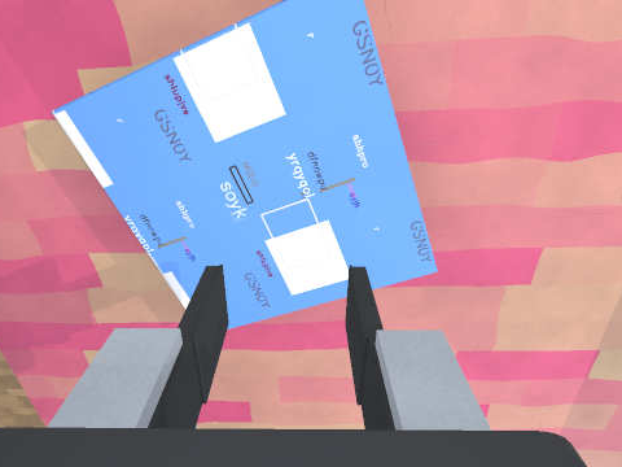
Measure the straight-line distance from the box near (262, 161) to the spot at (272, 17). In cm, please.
5.3cm

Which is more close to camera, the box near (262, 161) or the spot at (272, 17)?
The spot at (272, 17)

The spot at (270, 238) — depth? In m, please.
0.173m

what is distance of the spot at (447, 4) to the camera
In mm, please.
150mm

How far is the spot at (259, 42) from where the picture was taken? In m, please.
0.134m

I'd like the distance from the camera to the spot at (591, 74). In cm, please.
16.0cm

